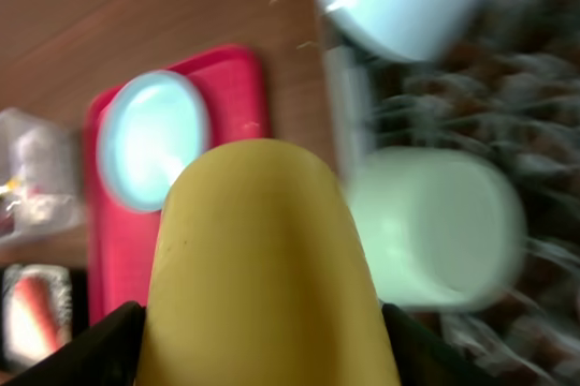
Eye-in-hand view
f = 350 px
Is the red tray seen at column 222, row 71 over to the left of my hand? Yes.
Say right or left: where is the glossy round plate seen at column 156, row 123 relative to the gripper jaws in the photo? Left.
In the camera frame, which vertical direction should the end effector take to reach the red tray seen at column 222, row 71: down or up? Up.
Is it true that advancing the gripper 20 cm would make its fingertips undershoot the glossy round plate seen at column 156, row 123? Yes.
